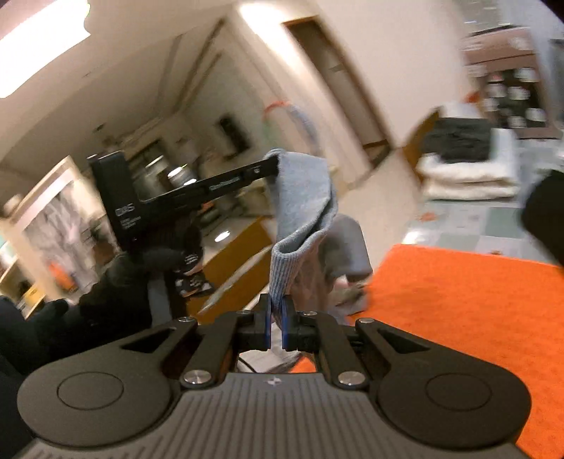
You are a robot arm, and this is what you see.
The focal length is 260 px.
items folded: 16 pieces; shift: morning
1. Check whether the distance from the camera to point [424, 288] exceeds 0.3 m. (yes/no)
yes
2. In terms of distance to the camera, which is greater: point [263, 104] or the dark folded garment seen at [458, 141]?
point [263, 104]
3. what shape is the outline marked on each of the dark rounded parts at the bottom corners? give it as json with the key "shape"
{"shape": "oval"}
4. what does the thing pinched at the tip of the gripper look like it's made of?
it looks like soft fabric.
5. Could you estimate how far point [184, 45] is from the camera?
2.48 m
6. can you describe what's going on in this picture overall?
a black gripper is holding up a piece of blue-grey cloth, with another black arm reaching in from the left to the same cloth. there's a bright orange surface below and some folded fabrics stacked further back. the room behind is blurry and tilted, with pale walls and a doorway.
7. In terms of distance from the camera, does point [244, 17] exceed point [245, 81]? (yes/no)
no
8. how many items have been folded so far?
16 pieces have been folded so far.
